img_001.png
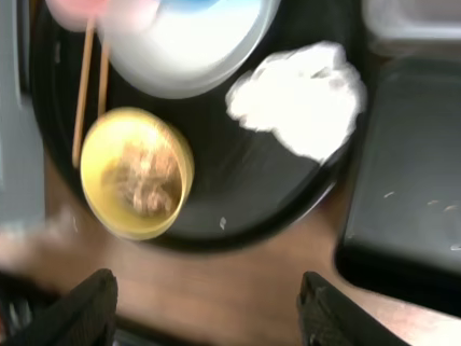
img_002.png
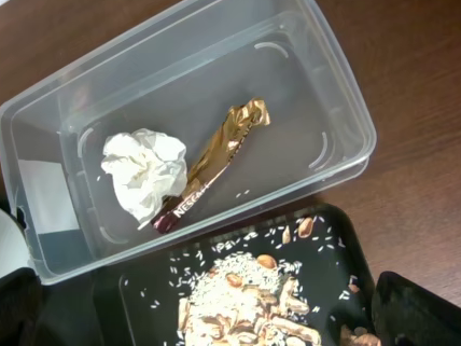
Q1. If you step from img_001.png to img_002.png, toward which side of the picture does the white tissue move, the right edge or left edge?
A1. Left edge

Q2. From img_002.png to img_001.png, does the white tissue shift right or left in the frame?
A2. Right

